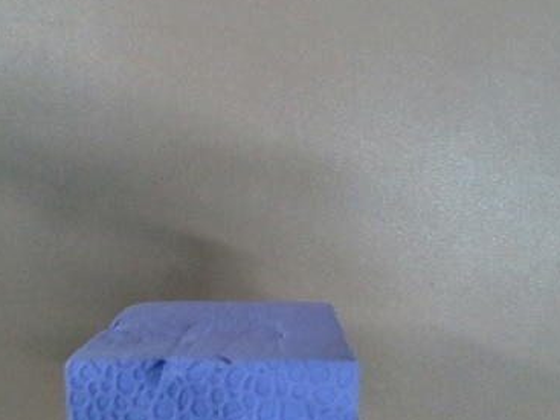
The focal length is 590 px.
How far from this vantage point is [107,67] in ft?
0.838

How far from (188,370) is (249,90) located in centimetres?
16.5

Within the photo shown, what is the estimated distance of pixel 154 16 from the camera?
0.253 metres

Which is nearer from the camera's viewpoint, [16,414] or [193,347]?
[193,347]

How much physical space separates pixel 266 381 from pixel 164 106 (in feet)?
0.562

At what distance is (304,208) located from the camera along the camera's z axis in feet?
0.836

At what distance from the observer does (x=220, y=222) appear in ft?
0.842

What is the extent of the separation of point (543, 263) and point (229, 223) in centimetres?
13.4

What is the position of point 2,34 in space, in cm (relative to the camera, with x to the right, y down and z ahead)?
(-12.3, -7.8, 25.7)

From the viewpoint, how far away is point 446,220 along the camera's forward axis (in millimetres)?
252

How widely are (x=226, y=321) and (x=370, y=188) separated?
128 millimetres

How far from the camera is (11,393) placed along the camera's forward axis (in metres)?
0.265

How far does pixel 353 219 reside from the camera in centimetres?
25.4

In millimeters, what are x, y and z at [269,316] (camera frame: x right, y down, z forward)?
(-3, 26, 146)

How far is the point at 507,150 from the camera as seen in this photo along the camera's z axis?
249 mm

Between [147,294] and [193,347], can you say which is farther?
[147,294]

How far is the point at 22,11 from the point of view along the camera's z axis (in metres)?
0.256

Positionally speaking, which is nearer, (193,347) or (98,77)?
(193,347)

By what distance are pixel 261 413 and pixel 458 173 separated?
0.170 metres

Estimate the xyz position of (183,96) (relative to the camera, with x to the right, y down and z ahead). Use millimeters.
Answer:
(-42, -49, 255)

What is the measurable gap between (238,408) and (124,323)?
1.75 inches
